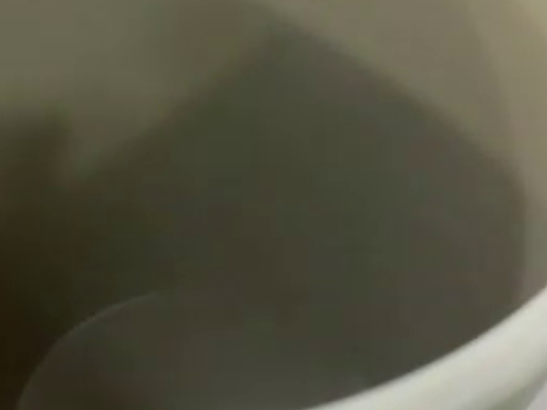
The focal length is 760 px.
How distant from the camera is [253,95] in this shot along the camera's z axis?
13.4cm

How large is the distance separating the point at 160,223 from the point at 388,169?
0.05 meters

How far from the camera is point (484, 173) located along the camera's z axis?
0.363ft

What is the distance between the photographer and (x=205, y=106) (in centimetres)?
13.6

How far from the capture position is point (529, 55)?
3.76 inches

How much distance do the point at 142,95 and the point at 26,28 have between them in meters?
0.03

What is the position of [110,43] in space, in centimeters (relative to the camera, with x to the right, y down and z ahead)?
(-2.7, -2.8, 12.7)

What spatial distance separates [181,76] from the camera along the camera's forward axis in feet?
0.44

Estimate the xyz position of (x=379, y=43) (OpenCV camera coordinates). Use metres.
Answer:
(0.017, -0.025, 0.118)

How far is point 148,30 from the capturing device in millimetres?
127

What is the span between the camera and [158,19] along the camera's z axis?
126 mm

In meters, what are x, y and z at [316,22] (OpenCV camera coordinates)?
(0.008, -0.030, 0.122)

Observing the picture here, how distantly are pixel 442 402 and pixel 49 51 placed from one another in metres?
0.10

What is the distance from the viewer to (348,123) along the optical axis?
0.423 ft

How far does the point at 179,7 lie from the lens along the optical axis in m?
0.13
